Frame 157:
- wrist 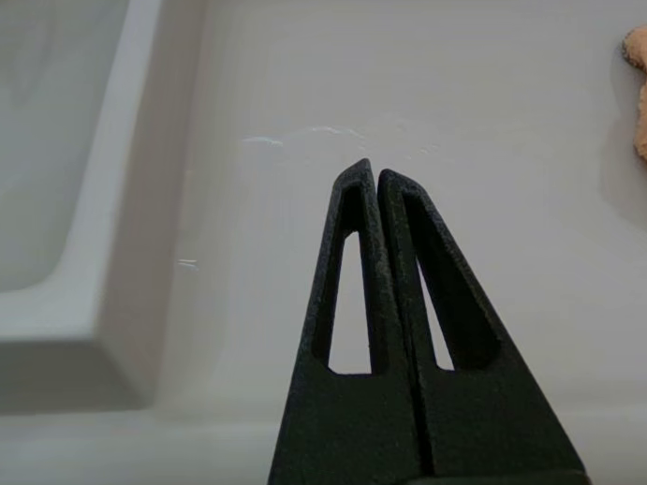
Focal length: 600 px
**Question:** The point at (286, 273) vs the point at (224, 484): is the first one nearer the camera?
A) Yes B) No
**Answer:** B

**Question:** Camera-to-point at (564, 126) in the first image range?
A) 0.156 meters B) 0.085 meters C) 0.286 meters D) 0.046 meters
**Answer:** C

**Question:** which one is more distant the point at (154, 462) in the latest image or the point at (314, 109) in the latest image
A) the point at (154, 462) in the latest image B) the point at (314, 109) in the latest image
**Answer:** B

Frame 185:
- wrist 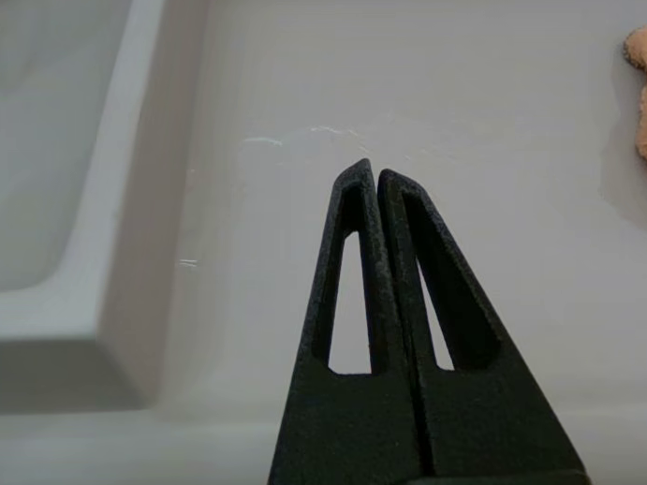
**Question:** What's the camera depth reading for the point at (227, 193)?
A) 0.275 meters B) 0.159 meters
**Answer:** A

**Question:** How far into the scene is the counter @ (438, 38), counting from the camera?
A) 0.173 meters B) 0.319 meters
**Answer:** B

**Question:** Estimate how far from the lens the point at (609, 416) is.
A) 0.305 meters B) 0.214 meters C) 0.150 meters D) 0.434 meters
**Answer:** B

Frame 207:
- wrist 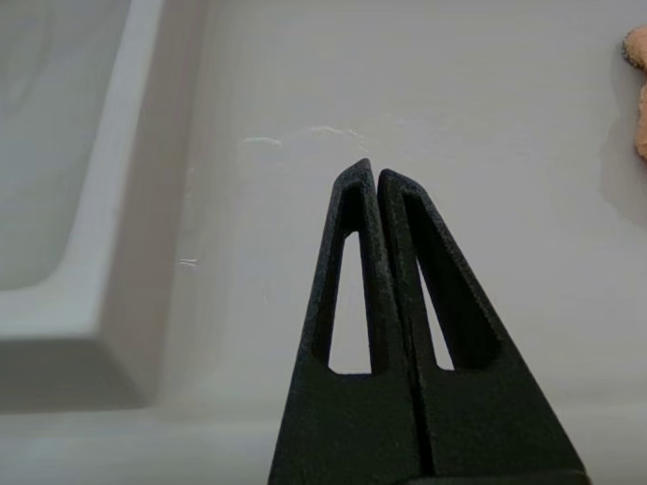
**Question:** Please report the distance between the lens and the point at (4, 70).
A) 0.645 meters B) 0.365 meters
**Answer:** B

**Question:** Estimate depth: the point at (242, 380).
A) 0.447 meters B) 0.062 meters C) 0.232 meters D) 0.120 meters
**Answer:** C

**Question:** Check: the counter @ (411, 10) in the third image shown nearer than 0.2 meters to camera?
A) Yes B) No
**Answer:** B

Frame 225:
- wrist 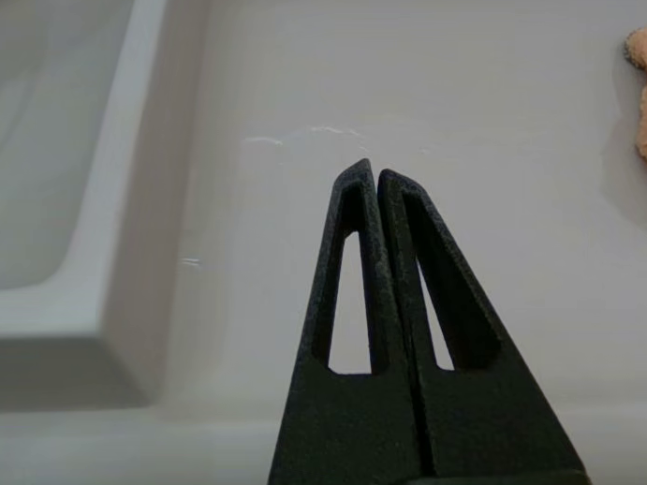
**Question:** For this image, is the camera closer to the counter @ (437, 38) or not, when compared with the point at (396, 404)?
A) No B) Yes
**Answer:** A

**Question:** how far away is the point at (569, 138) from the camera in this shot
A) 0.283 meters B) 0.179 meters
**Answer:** A

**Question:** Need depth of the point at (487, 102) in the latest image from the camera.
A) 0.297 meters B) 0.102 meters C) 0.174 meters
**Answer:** A

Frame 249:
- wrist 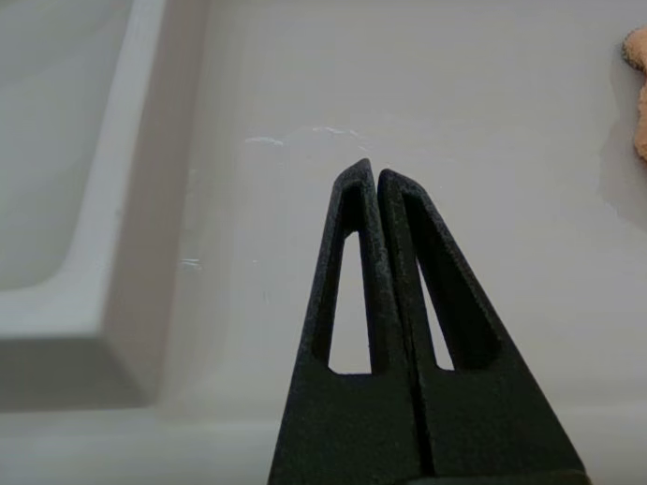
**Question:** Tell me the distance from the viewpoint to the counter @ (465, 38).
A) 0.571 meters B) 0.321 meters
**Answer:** B

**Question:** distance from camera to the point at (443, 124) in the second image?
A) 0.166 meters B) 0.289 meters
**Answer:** B

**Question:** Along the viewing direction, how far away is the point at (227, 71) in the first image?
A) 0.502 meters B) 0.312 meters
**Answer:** B

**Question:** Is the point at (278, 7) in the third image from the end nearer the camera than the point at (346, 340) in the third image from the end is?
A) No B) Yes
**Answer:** A

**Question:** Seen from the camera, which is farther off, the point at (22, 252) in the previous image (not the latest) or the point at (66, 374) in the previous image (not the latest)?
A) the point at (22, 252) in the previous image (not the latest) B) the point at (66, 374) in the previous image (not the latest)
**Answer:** A

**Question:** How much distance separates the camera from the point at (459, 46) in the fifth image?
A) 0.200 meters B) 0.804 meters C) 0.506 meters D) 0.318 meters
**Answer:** D

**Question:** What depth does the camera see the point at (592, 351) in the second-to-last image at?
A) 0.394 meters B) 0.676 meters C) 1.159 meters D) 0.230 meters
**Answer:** D

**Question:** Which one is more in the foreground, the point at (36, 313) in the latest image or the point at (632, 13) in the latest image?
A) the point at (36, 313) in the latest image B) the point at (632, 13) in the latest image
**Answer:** A

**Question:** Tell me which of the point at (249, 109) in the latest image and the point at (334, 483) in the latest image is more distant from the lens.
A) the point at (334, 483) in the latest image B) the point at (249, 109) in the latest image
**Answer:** B

